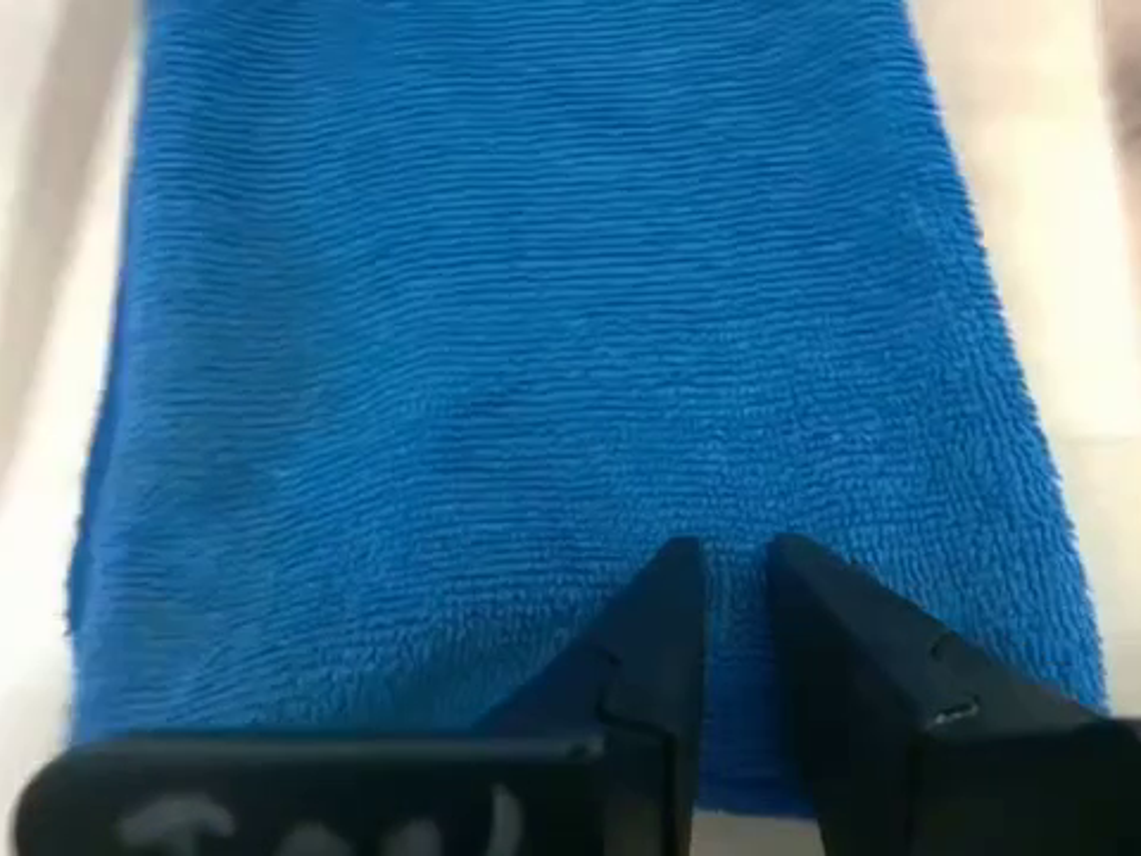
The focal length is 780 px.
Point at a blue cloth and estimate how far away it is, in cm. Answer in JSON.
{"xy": [557, 307], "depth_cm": 12.2}
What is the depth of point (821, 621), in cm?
8.1
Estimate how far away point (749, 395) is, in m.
0.118
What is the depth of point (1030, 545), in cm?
11.0
